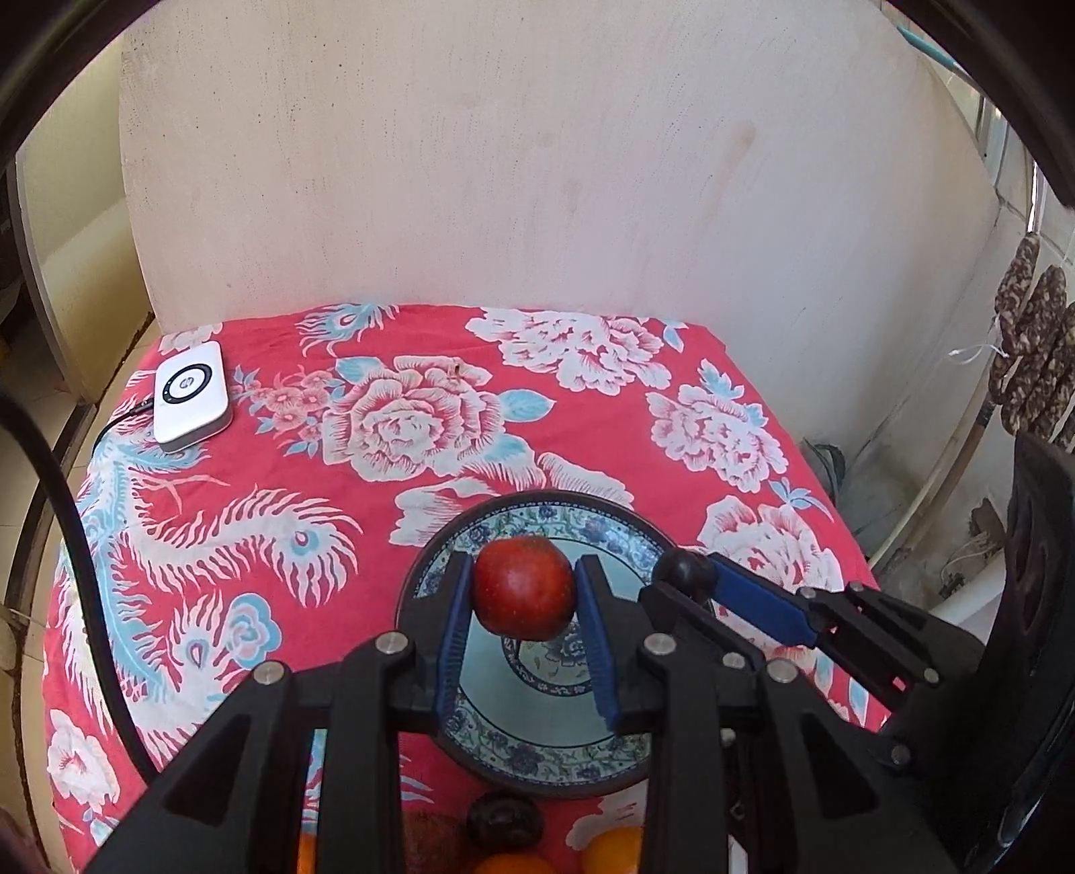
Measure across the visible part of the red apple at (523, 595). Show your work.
Actual size ≈ 3.0 cm
Edge pixels: (523, 535), (523, 641)
Apparent size = 641 − 535 = 106 px
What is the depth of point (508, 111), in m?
0.21
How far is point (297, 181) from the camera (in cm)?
21.4
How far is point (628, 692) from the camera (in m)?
0.07
